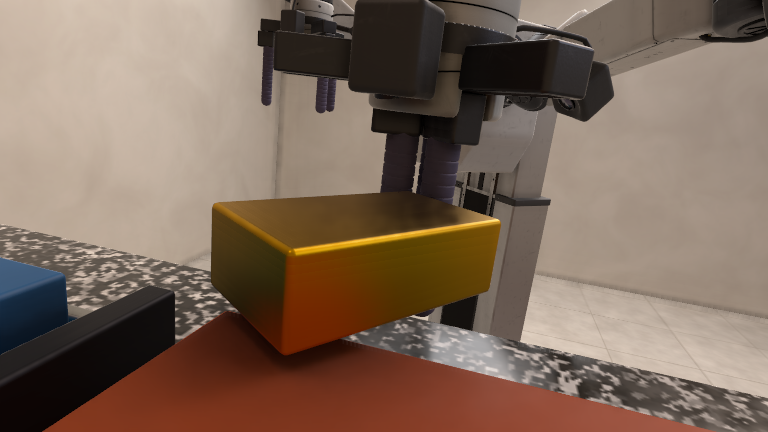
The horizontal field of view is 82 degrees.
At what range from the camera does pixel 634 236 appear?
2932 millimetres

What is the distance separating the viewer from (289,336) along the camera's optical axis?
107 mm

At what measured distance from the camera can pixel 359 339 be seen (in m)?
0.246

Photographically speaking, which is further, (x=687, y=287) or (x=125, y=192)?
(x=687, y=287)

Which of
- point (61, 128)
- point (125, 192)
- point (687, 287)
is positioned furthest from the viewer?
point (687, 287)

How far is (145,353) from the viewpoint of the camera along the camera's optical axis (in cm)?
15.9

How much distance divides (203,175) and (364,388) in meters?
2.780

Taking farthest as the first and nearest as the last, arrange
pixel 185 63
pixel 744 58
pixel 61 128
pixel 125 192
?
1. pixel 744 58
2. pixel 185 63
3. pixel 125 192
4. pixel 61 128

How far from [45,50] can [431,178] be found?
6.587ft

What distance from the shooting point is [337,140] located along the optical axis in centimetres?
332.9

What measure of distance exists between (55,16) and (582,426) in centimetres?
216.1

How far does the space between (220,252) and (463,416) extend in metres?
0.082

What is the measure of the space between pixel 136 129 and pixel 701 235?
3.325m

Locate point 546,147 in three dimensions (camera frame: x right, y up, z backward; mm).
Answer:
(373, 157, -1019)

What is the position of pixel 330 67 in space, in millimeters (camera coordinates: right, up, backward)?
(-25, 70, -208)

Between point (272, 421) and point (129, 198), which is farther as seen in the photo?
point (129, 198)

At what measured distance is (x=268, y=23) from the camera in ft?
2.312

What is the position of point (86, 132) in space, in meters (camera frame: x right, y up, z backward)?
(-1.249, 0.350, -1.863)

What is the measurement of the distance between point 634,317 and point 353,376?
296.5 centimetres

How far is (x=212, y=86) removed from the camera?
2596 mm

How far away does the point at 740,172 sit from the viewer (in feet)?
8.862

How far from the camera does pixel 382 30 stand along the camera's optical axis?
171 mm
